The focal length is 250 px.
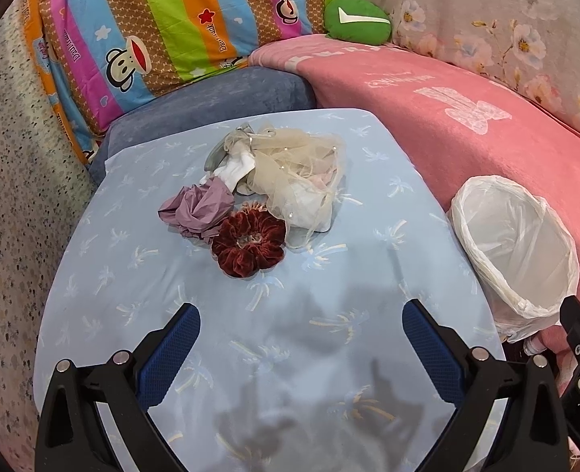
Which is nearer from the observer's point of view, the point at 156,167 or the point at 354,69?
the point at 156,167

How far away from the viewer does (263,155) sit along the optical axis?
297 millimetres

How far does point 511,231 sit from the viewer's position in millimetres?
330

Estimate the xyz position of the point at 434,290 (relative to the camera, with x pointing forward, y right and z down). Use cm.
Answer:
(23.2, 15.6, 6.1)

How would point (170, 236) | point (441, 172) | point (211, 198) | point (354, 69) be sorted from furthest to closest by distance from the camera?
point (354, 69) > point (441, 172) > point (170, 236) > point (211, 198)

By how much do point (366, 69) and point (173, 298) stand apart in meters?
0.744

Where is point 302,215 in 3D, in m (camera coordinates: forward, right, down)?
(0.274, 0.014, -0.023)

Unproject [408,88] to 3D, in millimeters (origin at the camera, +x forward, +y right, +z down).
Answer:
(480, 290, -366)

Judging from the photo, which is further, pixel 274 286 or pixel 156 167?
pixel 156 167

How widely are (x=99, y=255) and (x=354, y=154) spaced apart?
465mm

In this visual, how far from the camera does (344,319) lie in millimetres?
229

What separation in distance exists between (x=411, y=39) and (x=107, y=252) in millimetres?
1399

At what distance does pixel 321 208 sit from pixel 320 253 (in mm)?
51

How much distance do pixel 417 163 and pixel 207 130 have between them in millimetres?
487

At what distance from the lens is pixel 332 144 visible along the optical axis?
0.311m

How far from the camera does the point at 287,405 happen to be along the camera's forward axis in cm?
18.4

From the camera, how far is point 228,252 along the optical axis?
10.56 inches

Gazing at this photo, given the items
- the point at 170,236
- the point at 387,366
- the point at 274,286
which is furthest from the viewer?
the point at 170,236

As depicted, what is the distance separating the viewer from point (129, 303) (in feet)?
0.853

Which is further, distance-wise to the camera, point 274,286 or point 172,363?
point 274,286

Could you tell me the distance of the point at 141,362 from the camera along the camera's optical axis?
0.211 ft

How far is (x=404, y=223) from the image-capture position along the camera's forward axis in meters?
0.293

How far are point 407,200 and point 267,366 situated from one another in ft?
0.912
